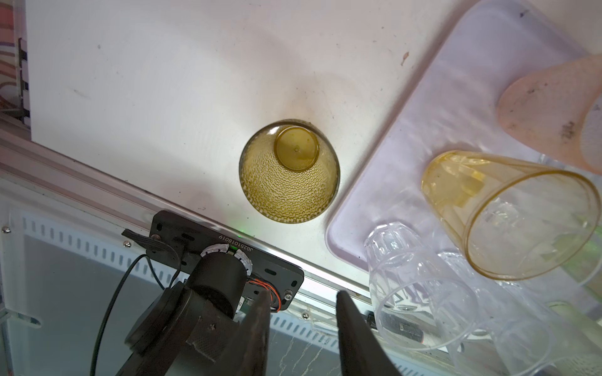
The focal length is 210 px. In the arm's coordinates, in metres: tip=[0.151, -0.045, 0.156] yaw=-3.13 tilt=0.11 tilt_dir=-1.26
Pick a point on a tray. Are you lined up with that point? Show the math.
Tray: at (502, 42)
Going straight down, the gripper lands at: (303, 217)
Gap right in the image ≈ 0.169 m
Gap up in the image ≈ 0.124 m
Image right, in the arm's axes = (cos(yaw), sin(yaw)) = (cos(-3.13), sin(-3.13)) = (-1.000, -0.012)
Image up, in the arm's axes = (-sin(yaw), cos(yaw)) = (0.012, -1.000)
Move = gap right × image right + gap up × image up = 0.169 × (-1.000, -0.012) + 0.124 × (0.012, -1.000) = (-0.168, -0.126) m
Goal = tip + move = (0.151, -0.045) + (-0.168, -0.126) = (-0.017, -0.171) m
Distance to move = √((-0.168)² + (-0.126)²) = 0.210 m
Lined up (within 0.02 m)? 0.210 ≥ 0.02, so no
